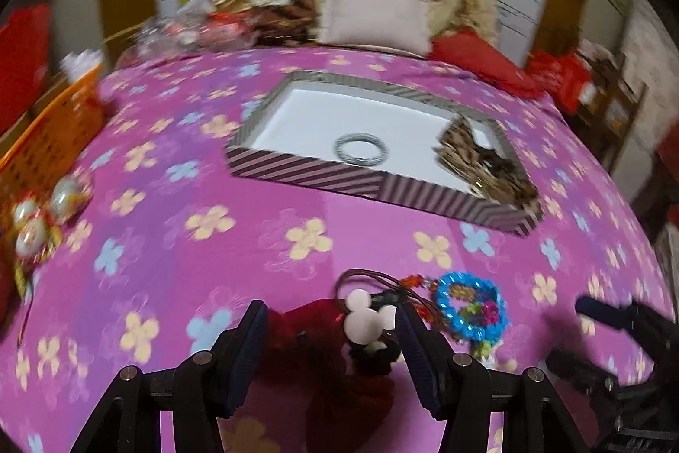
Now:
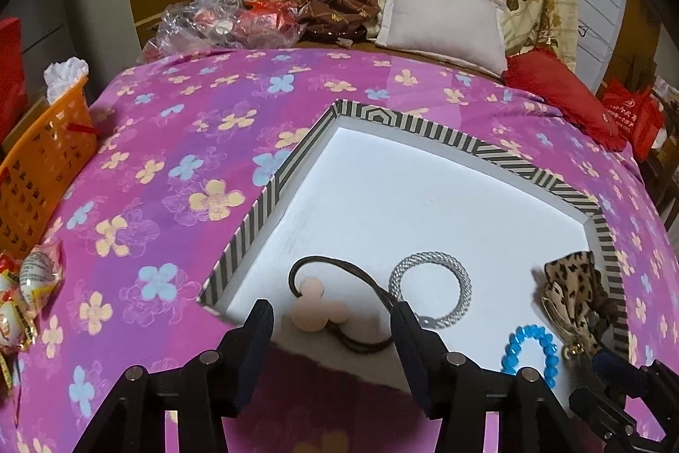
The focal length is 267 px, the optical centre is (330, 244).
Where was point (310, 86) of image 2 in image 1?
[271, 70]
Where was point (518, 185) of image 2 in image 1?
[423, 110]
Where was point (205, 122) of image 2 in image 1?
[198, 96]
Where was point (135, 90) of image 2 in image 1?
[129, 84]
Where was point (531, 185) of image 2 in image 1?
[432, 108]
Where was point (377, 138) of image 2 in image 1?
[321, 93]
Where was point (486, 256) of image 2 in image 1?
[398, 139]
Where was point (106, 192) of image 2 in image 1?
[124, 142]
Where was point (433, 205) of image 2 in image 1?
[359, 118]
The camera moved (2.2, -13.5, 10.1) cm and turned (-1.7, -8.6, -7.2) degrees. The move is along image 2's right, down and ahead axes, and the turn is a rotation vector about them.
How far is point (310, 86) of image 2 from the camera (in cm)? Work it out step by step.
In image 1: (271, 70)
Lens distortion: too large to triangulate
Depth by eye ~ 33.1 cm
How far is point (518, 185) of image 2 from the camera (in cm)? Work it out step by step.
In image 1: (423, 110)
Lens distortion: too large to triangulate
Depth by eye ~ 22.7 cm
